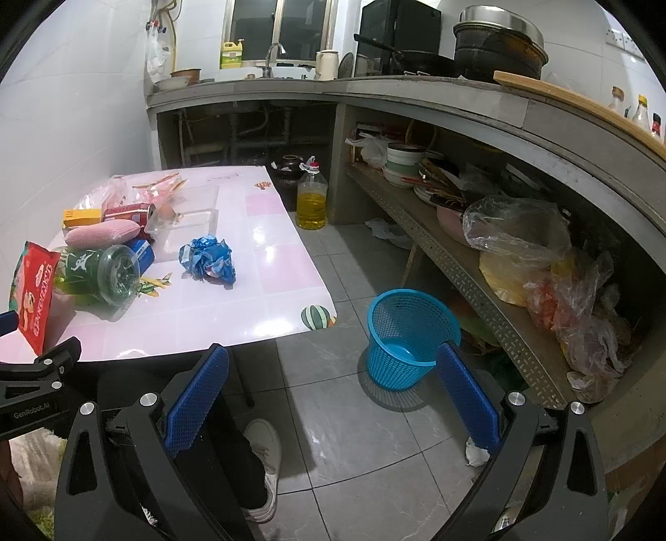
> Where along the depth axis is the spot at x=364, y=302, counting from the camera? Reply in plain English.
The distance from the camera to the spot at x=364, y=302 is 0.963 m.
> how far away is the spot at x=338, y=448 from the camera in this shot
Reply in plain English.
In this image, the depth of the spot at x=338, y=448 is roughly 0.542 m.
> Taking depth into account, what's the distance between the spot at x=338, y=448 and the spot at x=434, y=89? Reply in plain English.
Taking depth into account, the spot at x=338, y=448 and the spot at x=434, y=89 are 0.876 m apart.
